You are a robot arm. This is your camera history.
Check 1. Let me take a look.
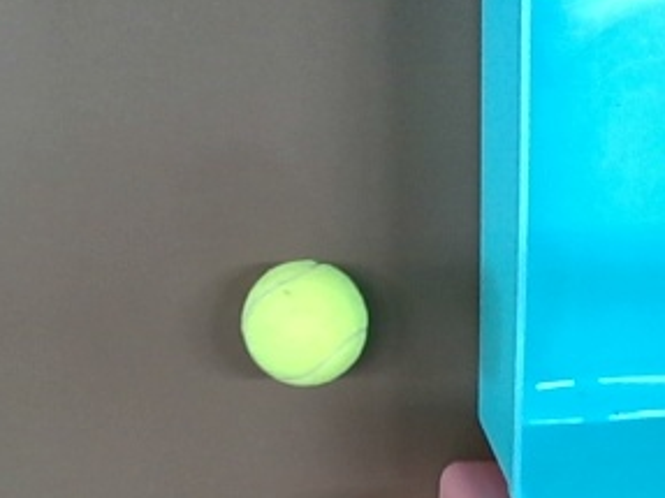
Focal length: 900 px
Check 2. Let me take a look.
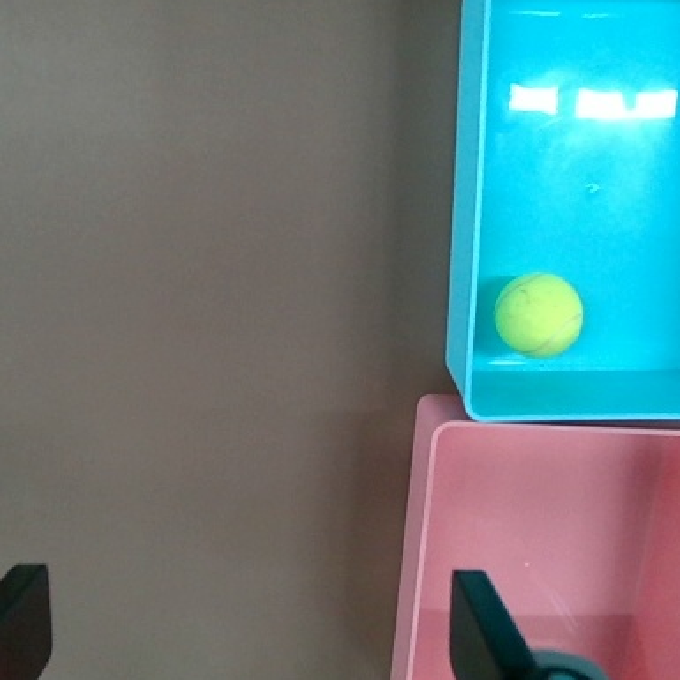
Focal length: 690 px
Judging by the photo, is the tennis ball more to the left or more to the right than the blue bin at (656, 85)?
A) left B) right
A)
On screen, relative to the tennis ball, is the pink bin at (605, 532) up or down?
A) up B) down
B)
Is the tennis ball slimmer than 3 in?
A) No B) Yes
B)
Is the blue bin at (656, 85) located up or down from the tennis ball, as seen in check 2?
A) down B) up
B)
